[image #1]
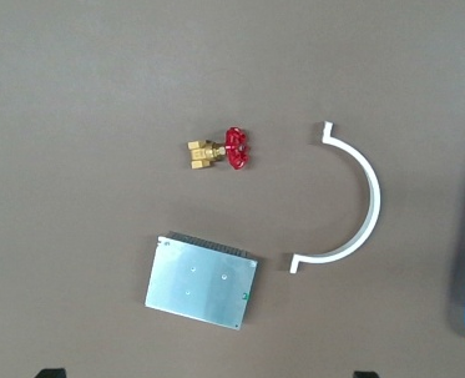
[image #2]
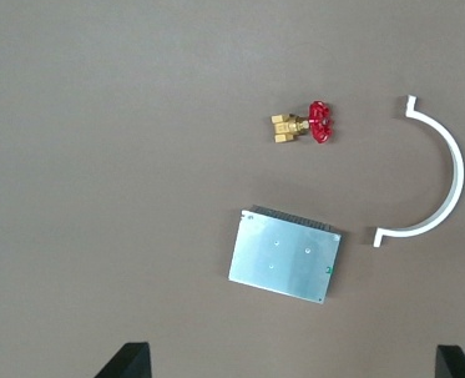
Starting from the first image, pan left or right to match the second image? left
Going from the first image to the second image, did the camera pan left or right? left
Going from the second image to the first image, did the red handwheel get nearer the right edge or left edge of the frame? left edge
